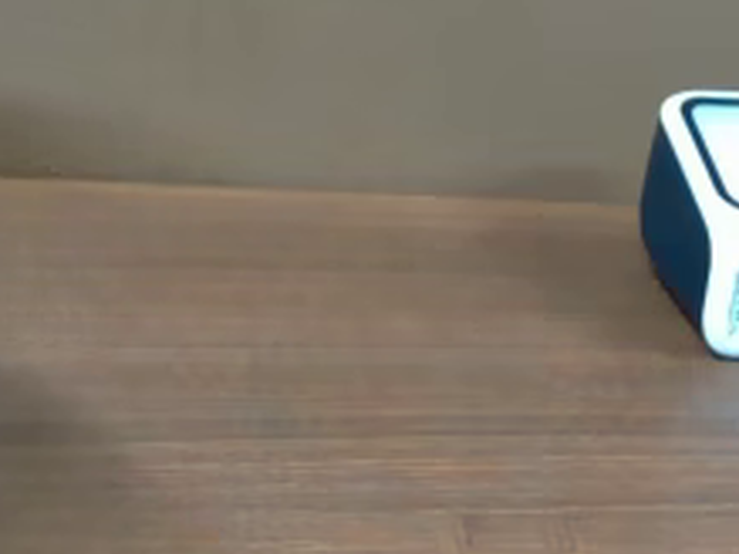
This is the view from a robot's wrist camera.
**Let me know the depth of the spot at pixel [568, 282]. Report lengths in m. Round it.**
About 0.55 m.

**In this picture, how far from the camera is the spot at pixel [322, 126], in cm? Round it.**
Roughly 62 cm from the viewpoint.

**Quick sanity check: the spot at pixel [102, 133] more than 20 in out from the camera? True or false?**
True.

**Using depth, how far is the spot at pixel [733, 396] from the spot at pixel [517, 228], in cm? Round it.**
approx 17 cm

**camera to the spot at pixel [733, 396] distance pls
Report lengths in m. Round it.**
Somewhere near 0.47 m.

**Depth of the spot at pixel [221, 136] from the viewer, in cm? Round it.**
That's 62 cm.

